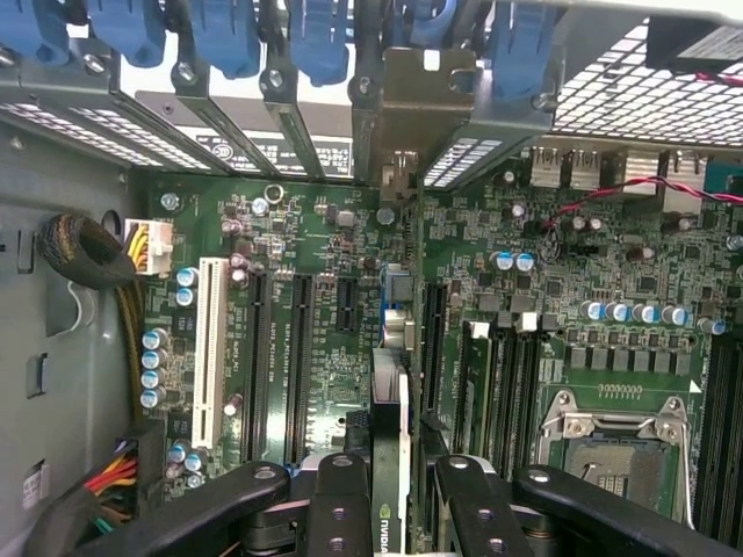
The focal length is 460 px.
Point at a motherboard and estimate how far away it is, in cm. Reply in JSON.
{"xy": [555, 327], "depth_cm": 21.6}
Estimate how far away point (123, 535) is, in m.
0.075
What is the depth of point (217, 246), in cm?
21.2
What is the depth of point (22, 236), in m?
0.144
